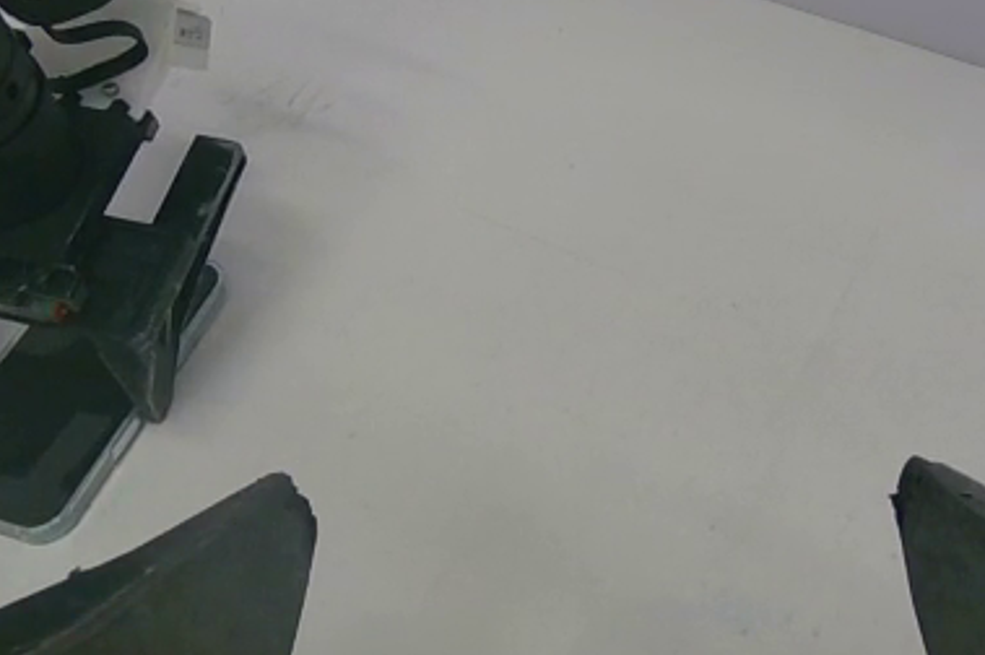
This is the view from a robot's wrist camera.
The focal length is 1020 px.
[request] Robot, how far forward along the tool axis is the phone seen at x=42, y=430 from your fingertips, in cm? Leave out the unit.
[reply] 17.0
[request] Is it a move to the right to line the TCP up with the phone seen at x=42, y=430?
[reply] no
